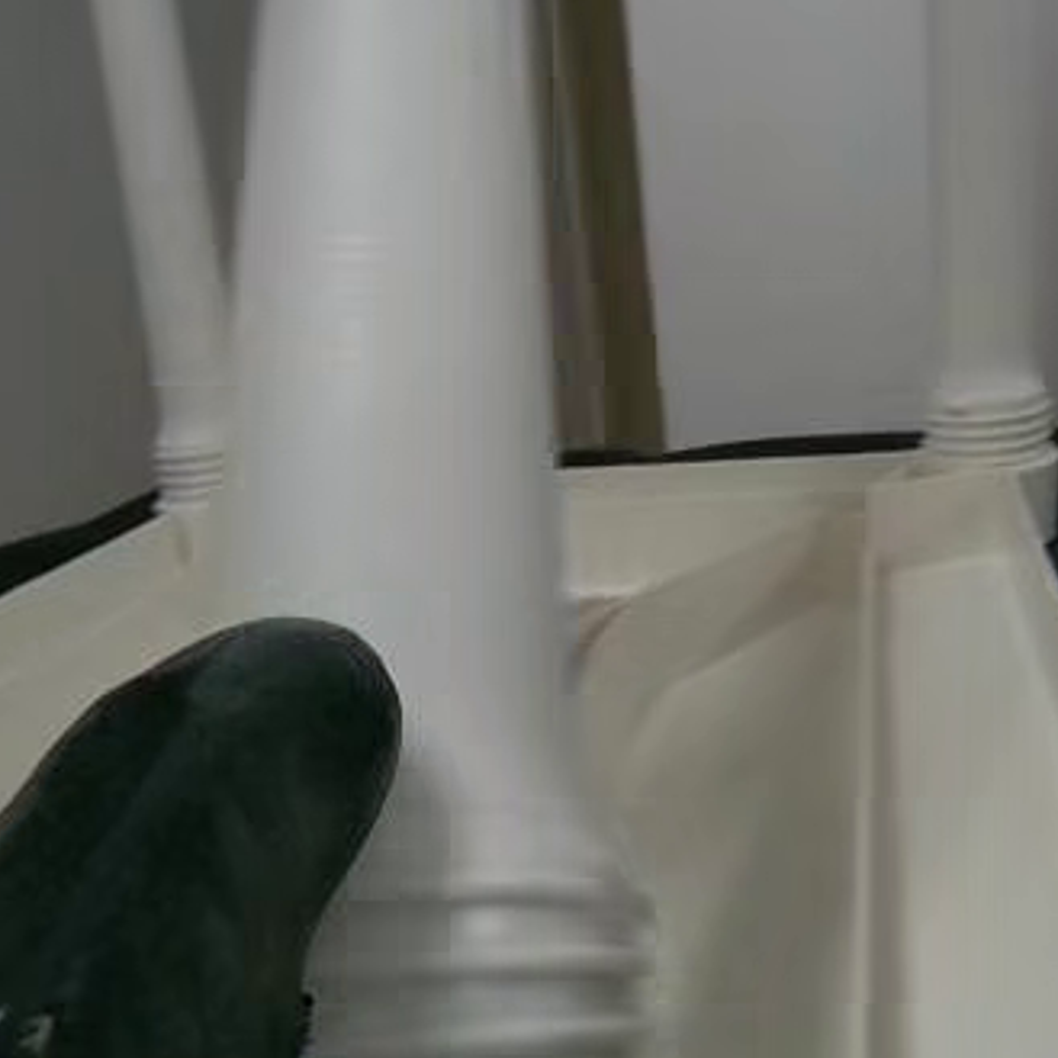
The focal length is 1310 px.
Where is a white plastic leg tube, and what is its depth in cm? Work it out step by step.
Position in the image: (159, 152)
Endpoints: (128, 211), (211, 200)
Size in pixels = sqrt((211 - 128)**2 + (211 - 200)**2) = 84 px
Physical size ~ 3.4 cm
Distance = focal length * physical size / size in pixels = 1310 * 3.4 / 84 = 53.0 cm
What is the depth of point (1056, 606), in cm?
36.4
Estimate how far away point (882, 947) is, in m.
0.224
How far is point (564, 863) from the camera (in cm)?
10.3
